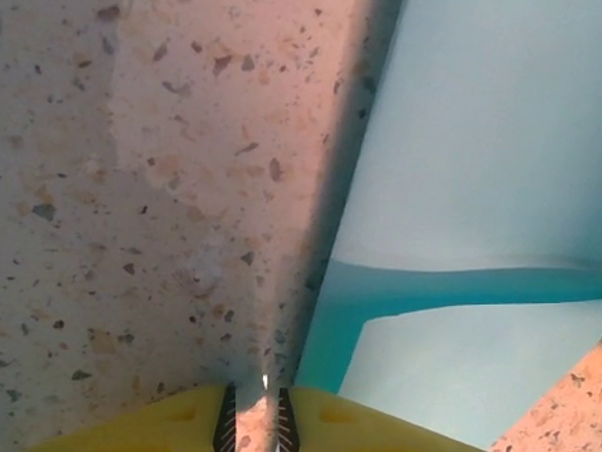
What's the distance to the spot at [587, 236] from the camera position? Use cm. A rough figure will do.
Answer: 13
